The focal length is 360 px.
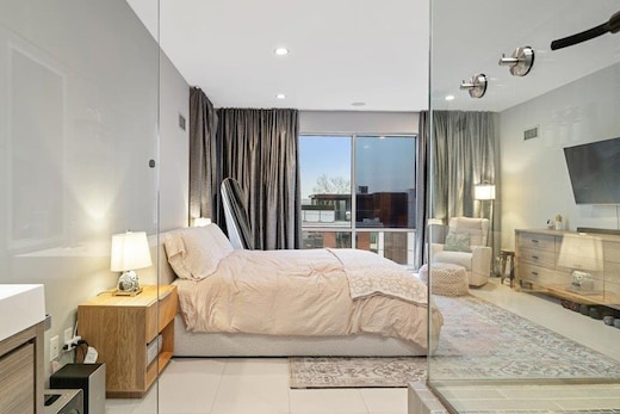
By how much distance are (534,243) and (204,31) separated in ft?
9.12

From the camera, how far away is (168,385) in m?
2.29

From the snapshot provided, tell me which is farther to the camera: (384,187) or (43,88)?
(384,187)

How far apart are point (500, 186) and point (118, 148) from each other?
1832 mm

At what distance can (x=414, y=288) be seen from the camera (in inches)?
108

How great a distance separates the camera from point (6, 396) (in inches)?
27.0

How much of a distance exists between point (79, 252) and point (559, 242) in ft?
6.46

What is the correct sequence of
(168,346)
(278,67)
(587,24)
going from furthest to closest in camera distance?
(278,67) > (168,346) > (587,24)

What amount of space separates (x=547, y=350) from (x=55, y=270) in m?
1.92

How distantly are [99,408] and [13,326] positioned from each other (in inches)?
53.6

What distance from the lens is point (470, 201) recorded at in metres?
1.35

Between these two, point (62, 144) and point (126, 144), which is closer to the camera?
point (62, 144)

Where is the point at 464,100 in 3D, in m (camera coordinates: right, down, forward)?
(0.58, -0.40, 1.39)

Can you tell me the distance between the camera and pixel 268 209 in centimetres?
533

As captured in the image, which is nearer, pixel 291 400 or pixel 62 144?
pixel 62 144

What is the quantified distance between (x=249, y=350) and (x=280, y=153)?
129 inches

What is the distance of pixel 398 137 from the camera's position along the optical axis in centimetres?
582

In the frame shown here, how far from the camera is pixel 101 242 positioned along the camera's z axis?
1843 millimetres

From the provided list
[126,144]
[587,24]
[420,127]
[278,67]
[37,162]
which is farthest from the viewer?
[420,127]

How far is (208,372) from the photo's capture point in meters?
2.48

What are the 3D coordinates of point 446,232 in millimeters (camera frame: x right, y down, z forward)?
(544, 101, 1468)

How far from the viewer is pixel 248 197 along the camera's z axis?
17.5 feet

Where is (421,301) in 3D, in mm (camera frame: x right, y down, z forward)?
(822, 702, 2709)
